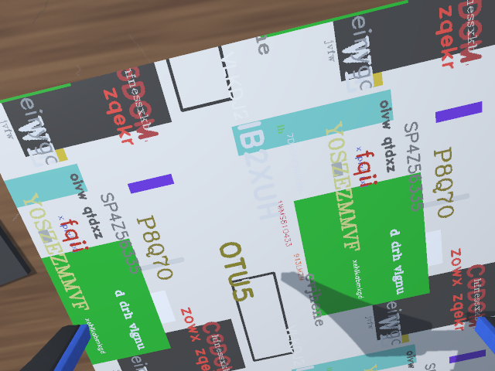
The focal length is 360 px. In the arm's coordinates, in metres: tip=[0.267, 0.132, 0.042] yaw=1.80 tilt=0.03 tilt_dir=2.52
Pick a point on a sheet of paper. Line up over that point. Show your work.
Sheet of paper: at (274, 197)
Spot straight below the gripper: (262, 213)
Offset right in the picture ≈ 0.006 m
Offset up in the picture ≈ 0.008 m
Picture right, in the arm's axes = (cos(yaw), sin(yaw)) = (cos(1.80), sin(1.80)) = (-0.227, 0.974)
Picture up, in the arm's axes = (-sin(yaw), cos(yaw)) = (-0.974, -0.227)
Move = offset right × picture right + offset up × picture up = 0.006 × (-0.227, 0.974) + 0.008 × (-0.974, -0.227) = (-0.009, 0.004) m
Target = tip + move = (0.267, 0.132) + (-0.009, 0.004) = (0.258, 0.136) m
Length of the move = √((-0.009)² + 0.004²) = 0.010 m
Lined up before moving (within 0.02 m)? 0.010 < 0.02, so yes
